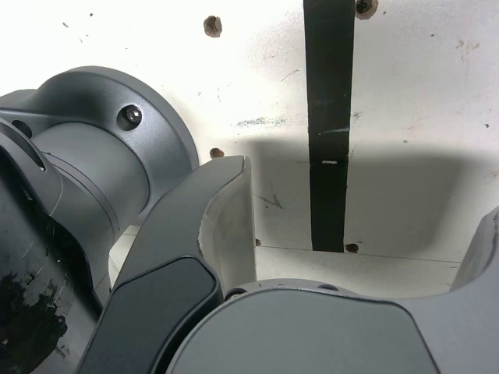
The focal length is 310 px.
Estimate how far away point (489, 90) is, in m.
0.126
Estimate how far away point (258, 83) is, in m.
0.146
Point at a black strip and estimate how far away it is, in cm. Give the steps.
Pixel: (329, 124)
Edges: (308, 126), (349, 126)
Size in the image = 349 - 308 = 41 px
Physical size: about 2.0 cm
Depth = focal length * physical size / size in the image = 310 * 2.0 / 41 = 15.1 cm
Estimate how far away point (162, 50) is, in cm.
14.7
